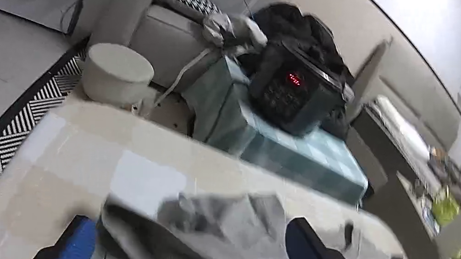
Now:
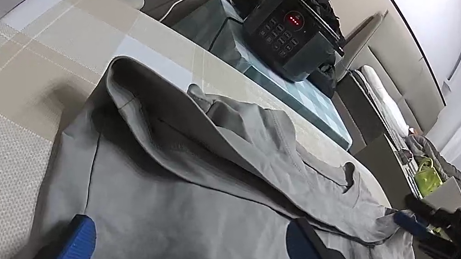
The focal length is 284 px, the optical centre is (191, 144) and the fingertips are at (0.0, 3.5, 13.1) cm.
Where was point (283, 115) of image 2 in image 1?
[273, 199]
